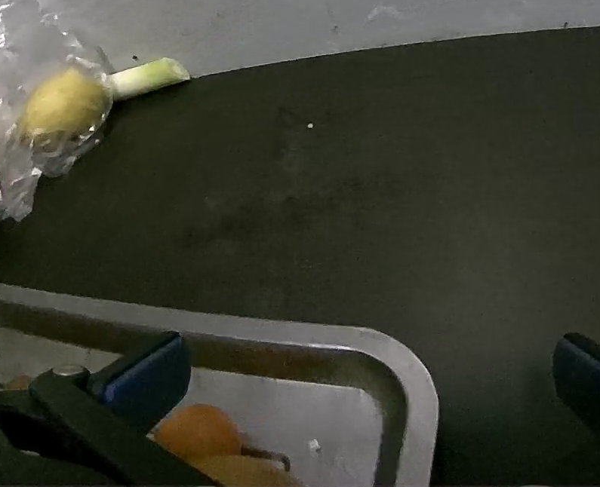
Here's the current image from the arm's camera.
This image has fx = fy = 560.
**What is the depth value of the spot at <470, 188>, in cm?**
About 27.5 centimetres

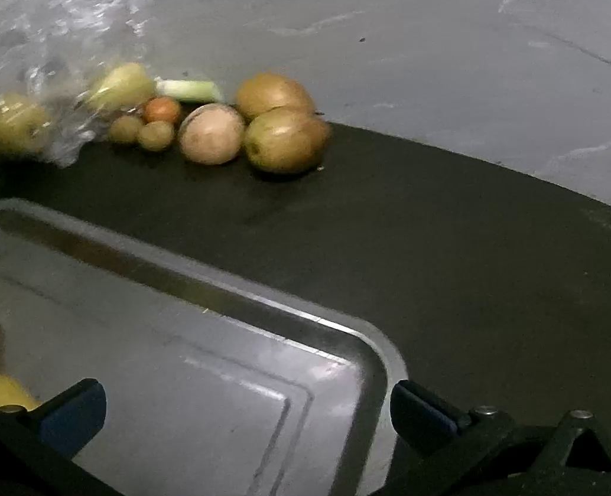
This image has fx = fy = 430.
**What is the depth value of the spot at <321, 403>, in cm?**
About 22.8 centimetres

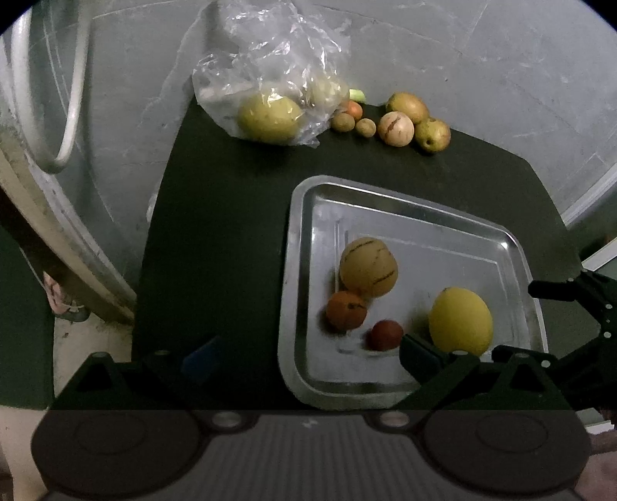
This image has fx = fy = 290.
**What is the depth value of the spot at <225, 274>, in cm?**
About 21.1 centimetres

